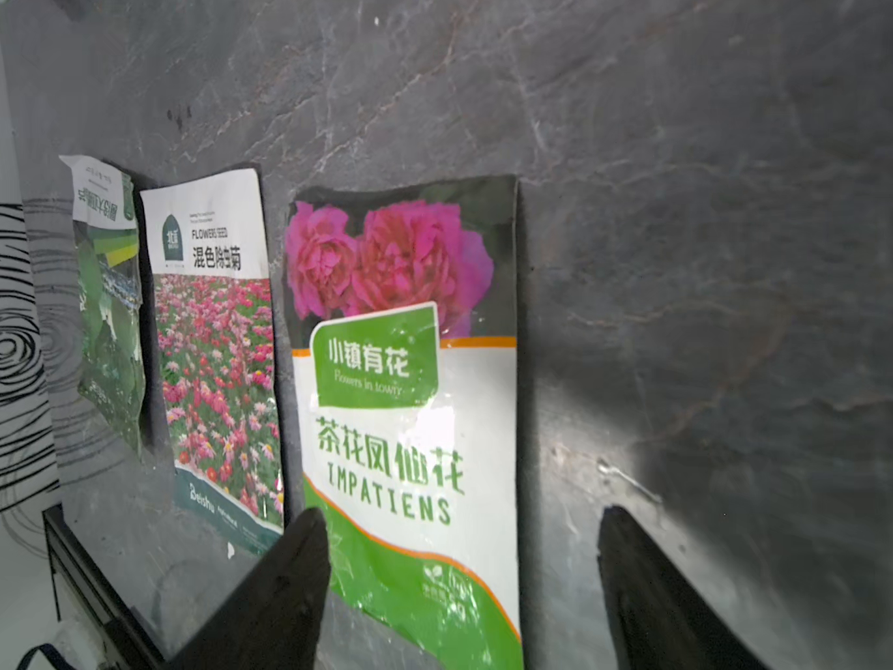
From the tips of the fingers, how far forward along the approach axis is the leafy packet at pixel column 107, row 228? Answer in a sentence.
The approach-axis offset between the TCP and the leafy packet at pixel column 107, row 228 is 19.7 cm.

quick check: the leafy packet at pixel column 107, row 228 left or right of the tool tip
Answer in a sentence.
Compared with the jaws, the leafy packet at pixel column 107, row 228 is off to the left.

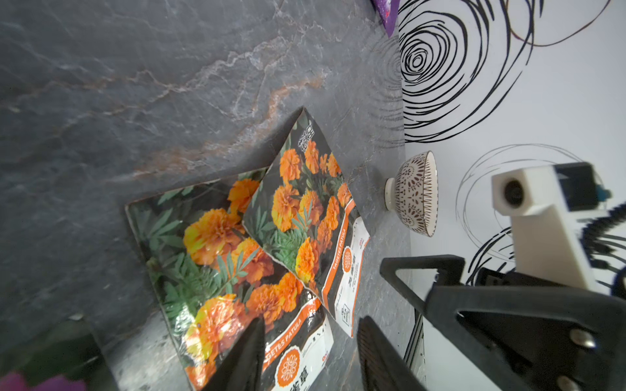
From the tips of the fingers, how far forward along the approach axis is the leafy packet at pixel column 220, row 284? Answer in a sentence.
The approach-axis offset between the TCP and the leafy packet at pixel column 220, row 284 is 2.5 cm.

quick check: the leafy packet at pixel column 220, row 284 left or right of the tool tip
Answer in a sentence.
Compared with the jaws, the leafy packet at pixel column 220, row 284 is off to the left.

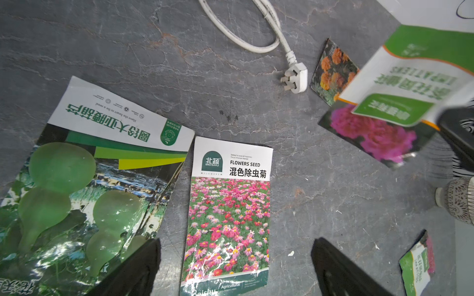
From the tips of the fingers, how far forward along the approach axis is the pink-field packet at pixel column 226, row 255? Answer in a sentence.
The approach-axis offset between the TCP and the pink-field packet at pixel column 226, row 255 is 6.1 cm.

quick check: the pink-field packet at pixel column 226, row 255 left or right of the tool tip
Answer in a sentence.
Compared with the jaws, the pink-field packet at pixel column 226, row 255 is off to the left.

